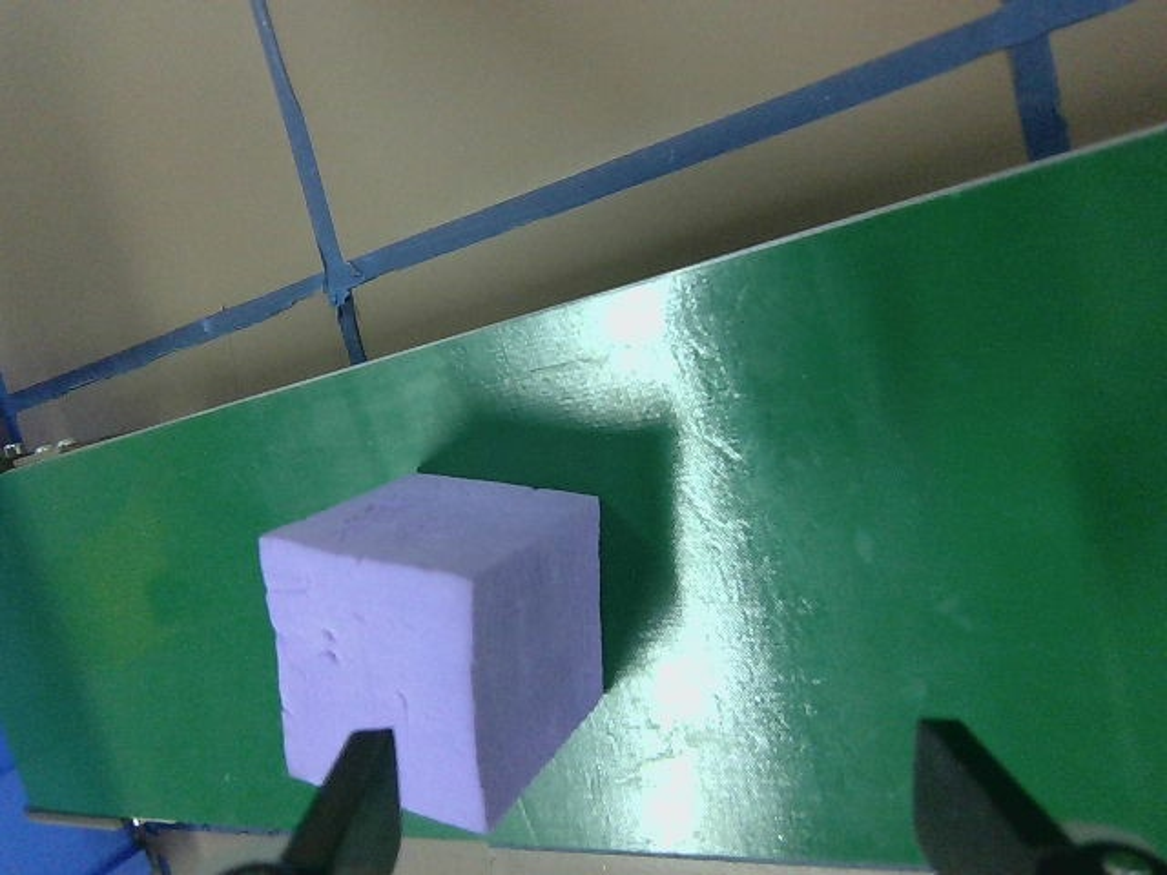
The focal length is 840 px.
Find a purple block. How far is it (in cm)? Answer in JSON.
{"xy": [438, 640], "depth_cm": 17.7}
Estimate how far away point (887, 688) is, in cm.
19.3
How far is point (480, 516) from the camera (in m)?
0.20
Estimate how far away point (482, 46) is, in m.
0.28
